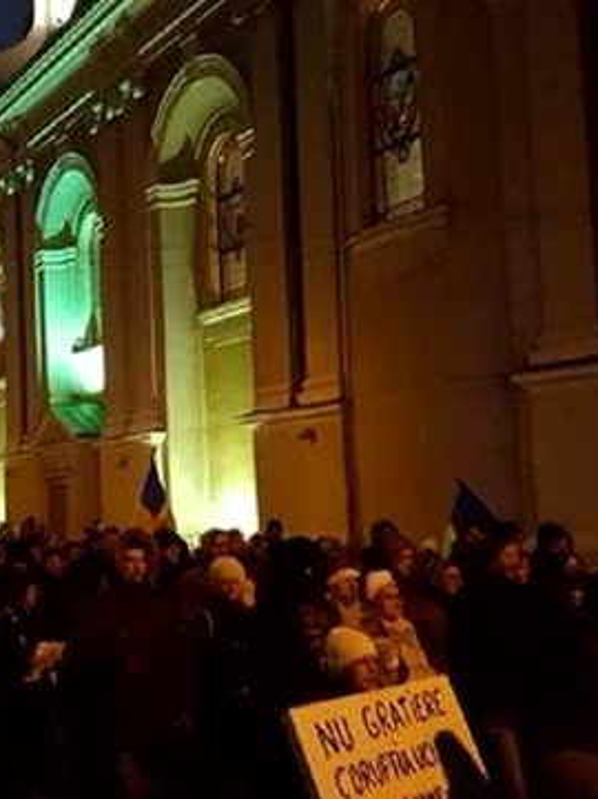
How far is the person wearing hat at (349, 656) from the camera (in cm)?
535.0
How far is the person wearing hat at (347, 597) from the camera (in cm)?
697.7
